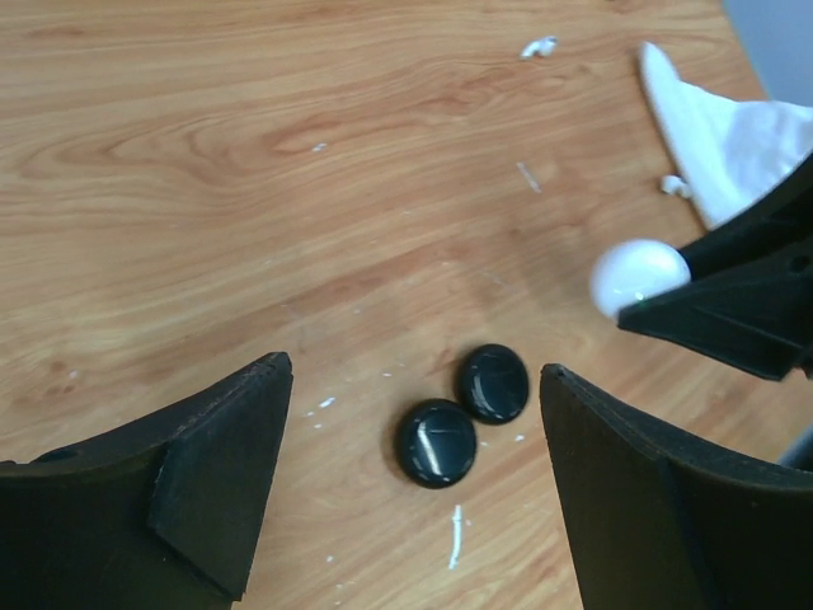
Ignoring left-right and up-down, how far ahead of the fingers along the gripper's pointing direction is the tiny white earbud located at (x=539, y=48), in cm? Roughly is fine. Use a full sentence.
The gripper's remaining advance to be level with the tiny white earbud located at (x=539, y=48) is 33 cm.
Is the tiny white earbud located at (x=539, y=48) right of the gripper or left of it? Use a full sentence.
To grasp the tiny white earbud located at (x=539, y=48), the jaws have to slide right.
